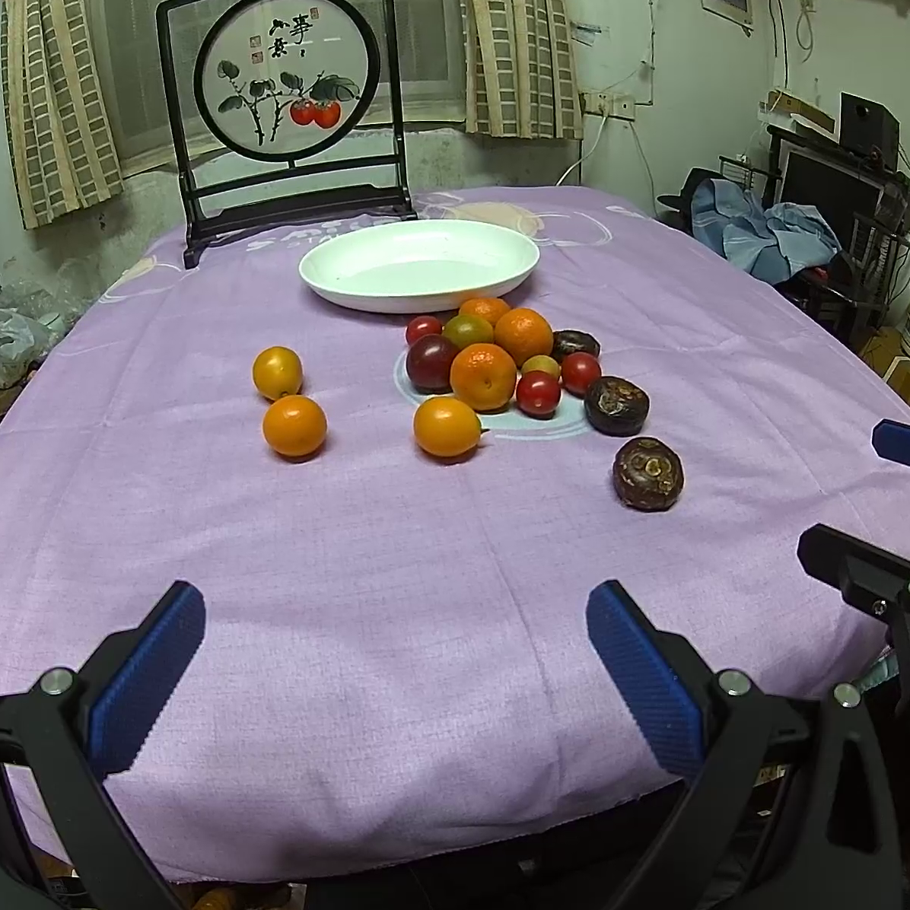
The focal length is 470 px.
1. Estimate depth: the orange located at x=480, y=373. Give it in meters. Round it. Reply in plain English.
The camera is separated from the orange located at x=480, y=373 by 0.29m.
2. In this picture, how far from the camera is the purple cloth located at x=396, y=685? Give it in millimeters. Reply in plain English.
The purple cloth located at x=396, y=685 sits 164mm from the camera.
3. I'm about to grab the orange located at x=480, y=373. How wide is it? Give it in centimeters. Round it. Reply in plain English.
The true width of the orange located at x=480, y=373 is 4cm.
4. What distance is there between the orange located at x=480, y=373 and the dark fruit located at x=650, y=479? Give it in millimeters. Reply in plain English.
The orange located at x=480, y=373 and the dark fruit located at x=650, y=479 sit about 123mm from each other.
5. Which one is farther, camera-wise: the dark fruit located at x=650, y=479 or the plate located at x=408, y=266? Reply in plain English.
Given the dark fruit located at x=650, y=479 and the plate located at x=408, y=266, the farther one from the lens is the plate.
